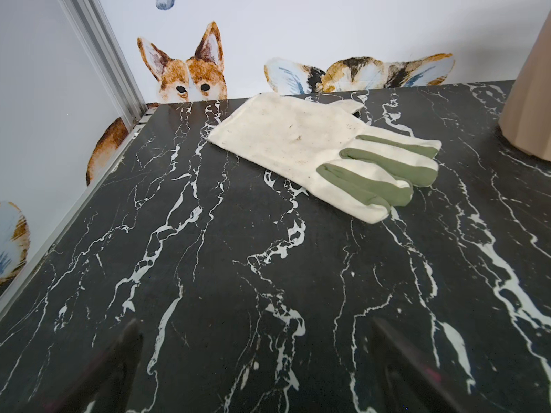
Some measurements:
### From the camera's point of view, is the spot at pixel x=293, y=178 or the spot at pixel x=165, y=393 farther away?
1: the spot at pixel x=165, y=393
2: the spot at pixel x=293, y=178
2

### Where along the depth axis is the spot at pixel x=117, y=216, counting from the camera?
1: 37.7 centimeters
2: 24.2 centimeters
2

### camera to the spot at pixel x=29, y=343 distance pls
1: 9.9 centimeters
2: 5.9 centimeters
3: 16.6 centimeters
3

